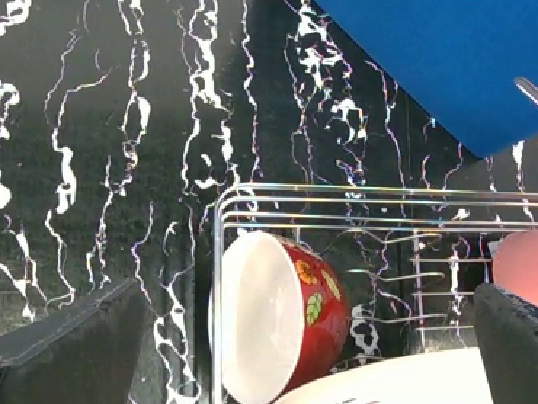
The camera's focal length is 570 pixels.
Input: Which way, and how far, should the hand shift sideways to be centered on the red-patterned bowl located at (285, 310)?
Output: left: 0.020m
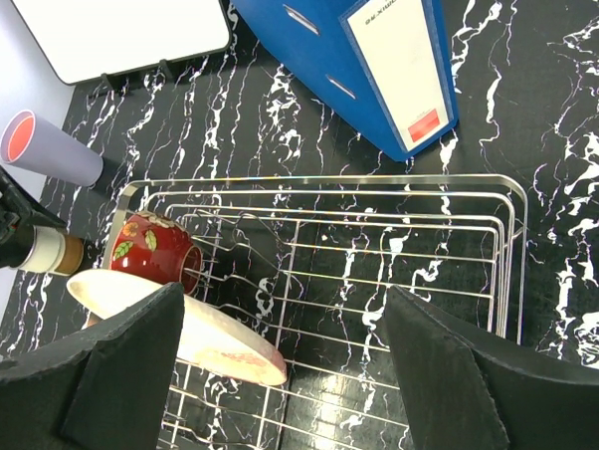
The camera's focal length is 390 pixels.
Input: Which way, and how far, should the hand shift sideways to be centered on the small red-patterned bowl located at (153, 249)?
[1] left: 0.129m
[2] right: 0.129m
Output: [1]
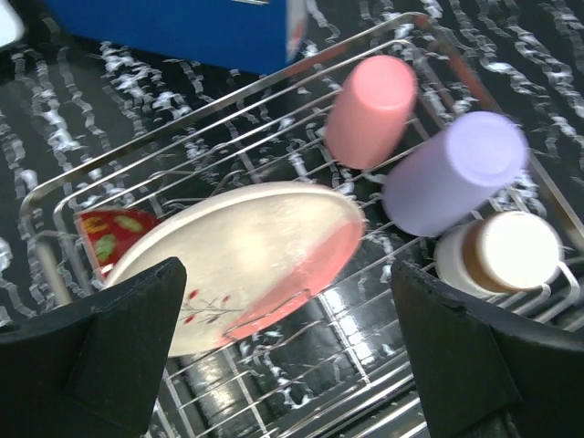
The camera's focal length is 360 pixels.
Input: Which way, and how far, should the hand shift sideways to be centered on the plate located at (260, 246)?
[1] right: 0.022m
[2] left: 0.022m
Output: [2]
